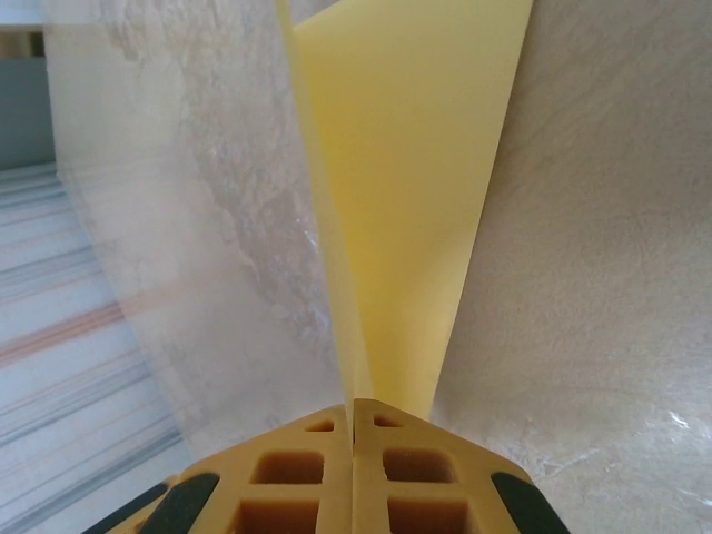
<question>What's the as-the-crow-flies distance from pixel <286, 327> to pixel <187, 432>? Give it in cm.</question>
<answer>45.4cm.</answer>
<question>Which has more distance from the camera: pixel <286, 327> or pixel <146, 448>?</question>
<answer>Pixel <146, 448>.</answer>
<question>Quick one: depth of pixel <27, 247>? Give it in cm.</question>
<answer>67.4cm.</answer>
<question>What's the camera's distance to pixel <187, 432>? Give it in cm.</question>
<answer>61.7cm.</answer>
